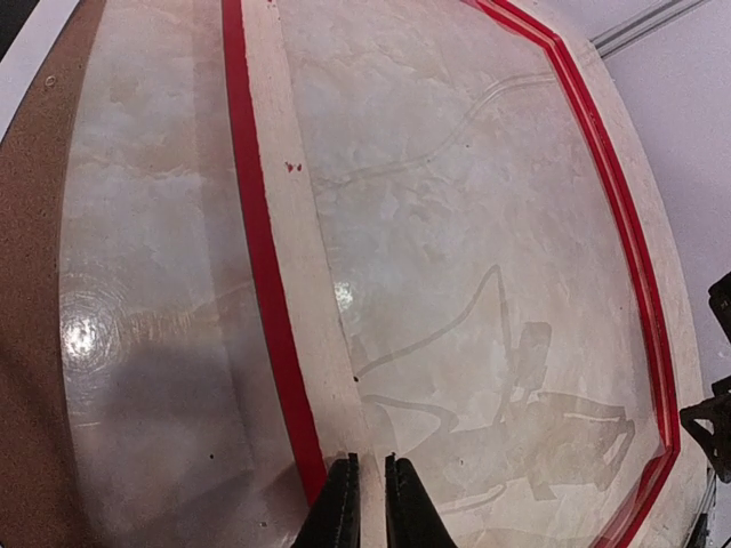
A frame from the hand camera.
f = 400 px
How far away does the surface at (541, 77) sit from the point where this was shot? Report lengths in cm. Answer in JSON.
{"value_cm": 29.6}
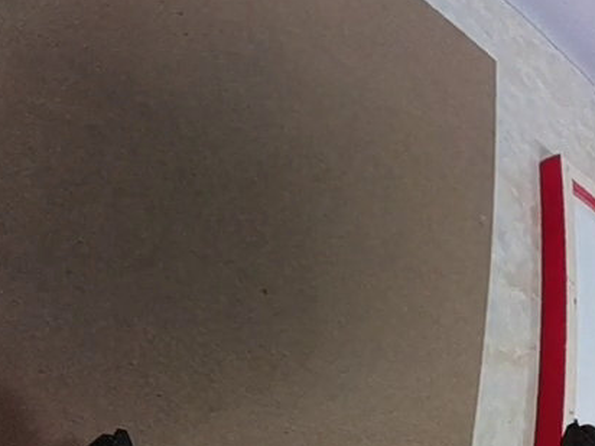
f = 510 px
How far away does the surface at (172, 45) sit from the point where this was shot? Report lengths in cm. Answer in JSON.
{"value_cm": 21.4}
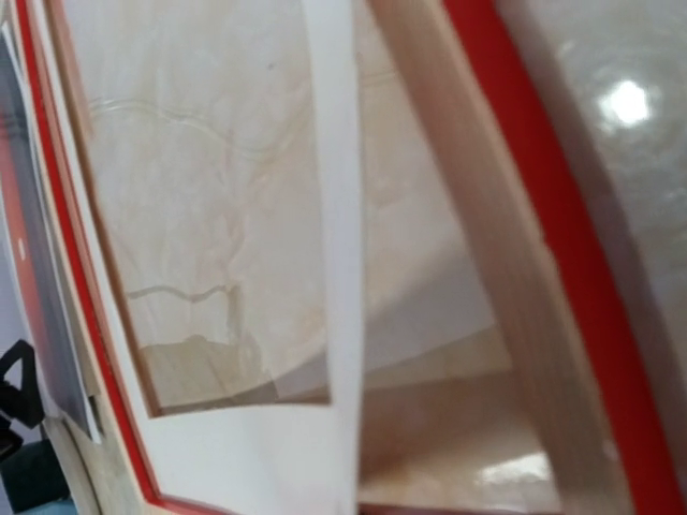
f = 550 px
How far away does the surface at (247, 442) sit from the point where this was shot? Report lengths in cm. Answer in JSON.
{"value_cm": 22.7}
